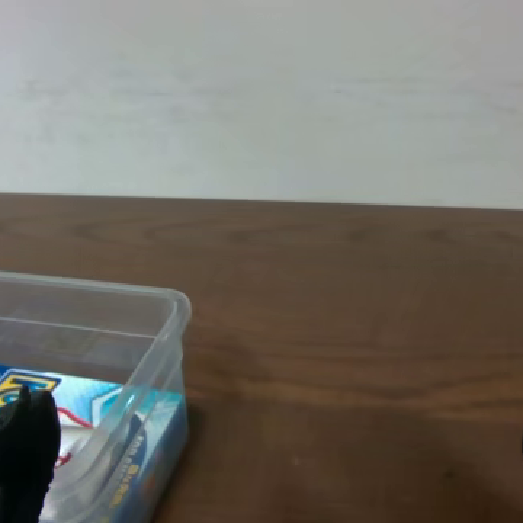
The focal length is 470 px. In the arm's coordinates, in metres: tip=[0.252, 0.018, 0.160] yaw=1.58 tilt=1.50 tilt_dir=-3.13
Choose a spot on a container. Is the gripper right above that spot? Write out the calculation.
Container: pixel (77, 327)
Where the gripper would land: below the picture
Error right in the picture ~ -0.144 m
Error up in the picture ~ 0.174 m
Picture right, in the arm's axes = (cos(yaw), sin(yaw)) = (cos(1.58), sin(1.58)) = (-0.009, 1.000)
Picture up, in the arm's axes = (-sin(yaw), cos(yaw)) = (-1.000, -0.009)
Move = error right * picture right + error up * picture up = -0.144 * (-0.009, 1.000) + 0.174 * (-1.000, -0.009) = (-0.173, -0.146) m
Goal = tip + move = (0.252, 0.018) + (-0.173, -0.146) = (0.079, -0.128) m
Length of the move = sqrt((-0.173)**2 + (-0.146)**2) = 0.226 m
Lined up (within 0.02 m)? 0.226 >= 0.02, so no
